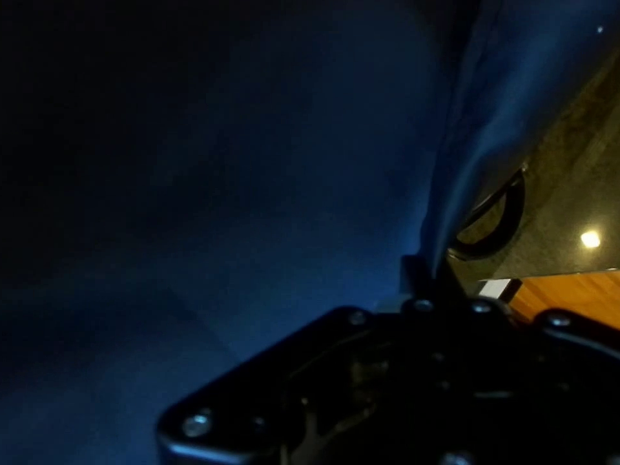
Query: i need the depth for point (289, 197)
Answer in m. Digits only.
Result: 0.217
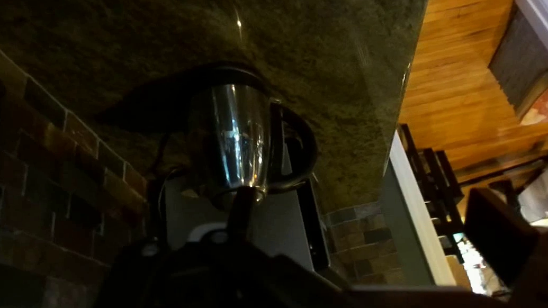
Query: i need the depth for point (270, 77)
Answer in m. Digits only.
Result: 0.714
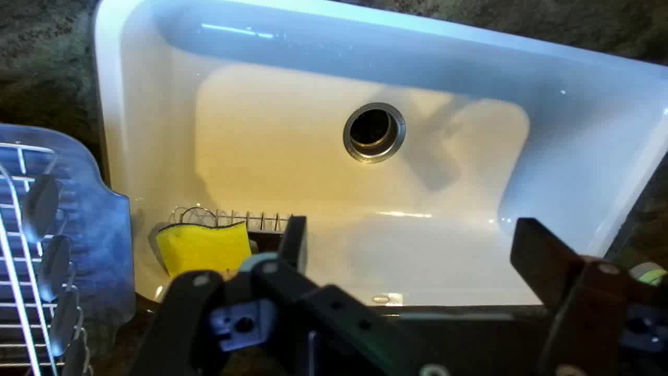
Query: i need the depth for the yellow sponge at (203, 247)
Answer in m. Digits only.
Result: 0.541
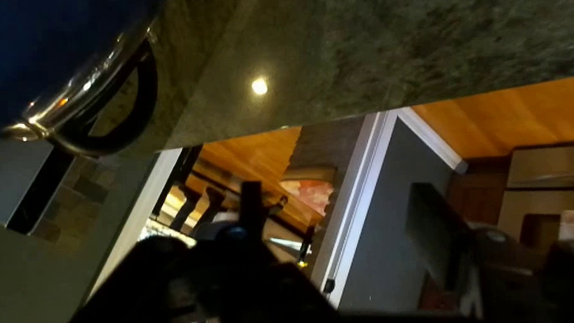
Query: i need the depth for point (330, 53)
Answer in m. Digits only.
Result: 0.541
